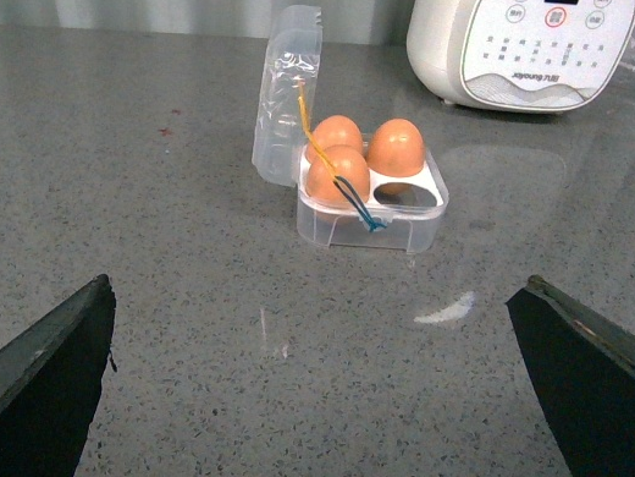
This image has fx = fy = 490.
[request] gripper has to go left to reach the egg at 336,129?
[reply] No
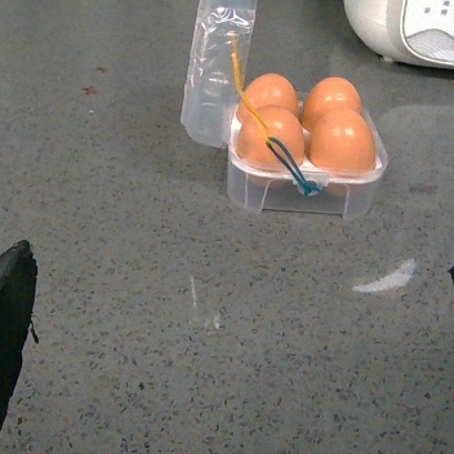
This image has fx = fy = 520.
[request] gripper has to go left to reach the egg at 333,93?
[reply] No
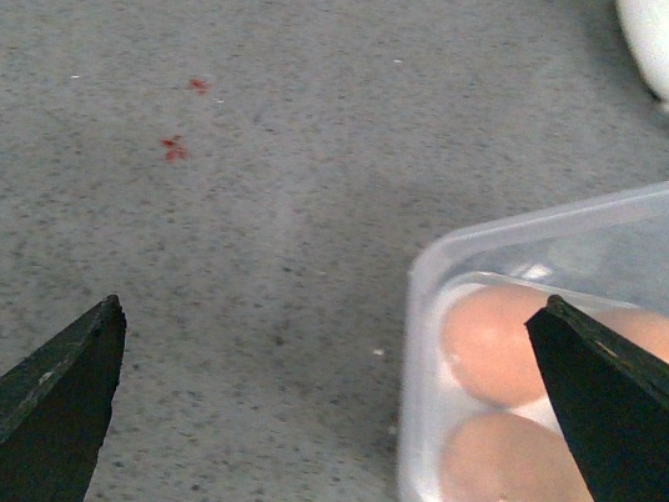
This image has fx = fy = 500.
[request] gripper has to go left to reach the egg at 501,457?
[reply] No
